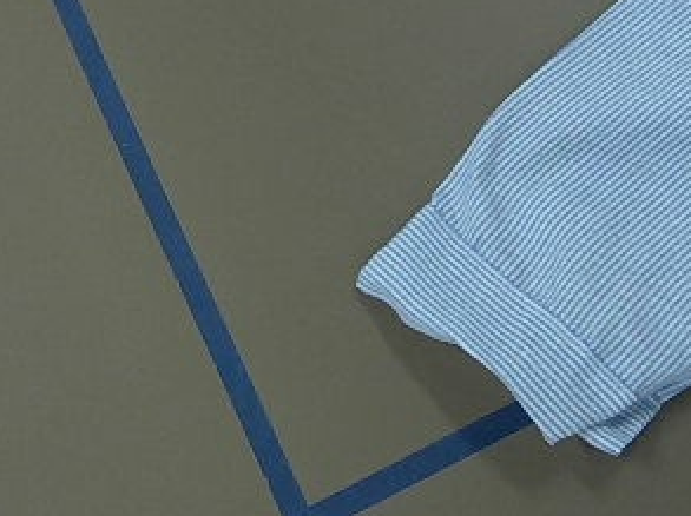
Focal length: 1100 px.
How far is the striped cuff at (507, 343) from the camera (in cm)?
39.4
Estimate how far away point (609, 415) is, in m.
0.386
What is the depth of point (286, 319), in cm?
41.7
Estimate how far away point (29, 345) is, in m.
0.420
